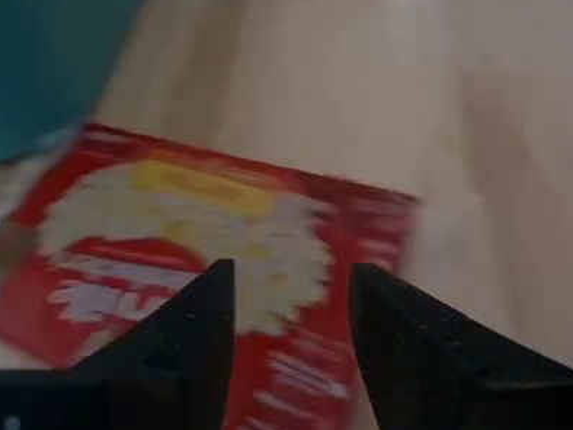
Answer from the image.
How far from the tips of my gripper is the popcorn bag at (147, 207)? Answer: Roughly 9.5 cm.
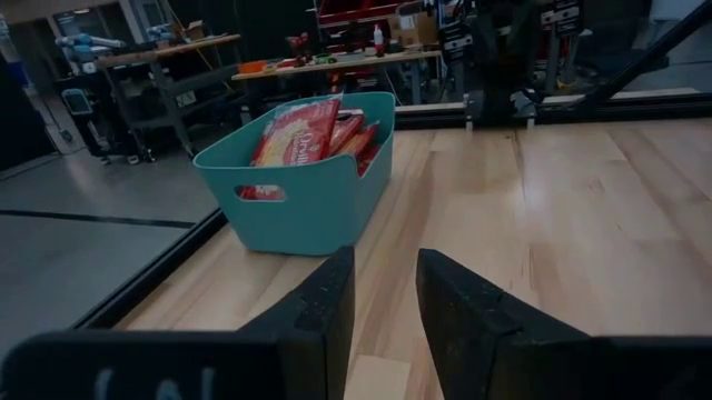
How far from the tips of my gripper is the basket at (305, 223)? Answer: Roughly 27.4 cm.
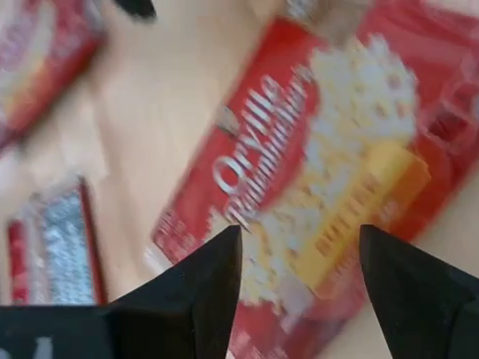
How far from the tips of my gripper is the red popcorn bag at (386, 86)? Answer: Roughly 6.0 cm.
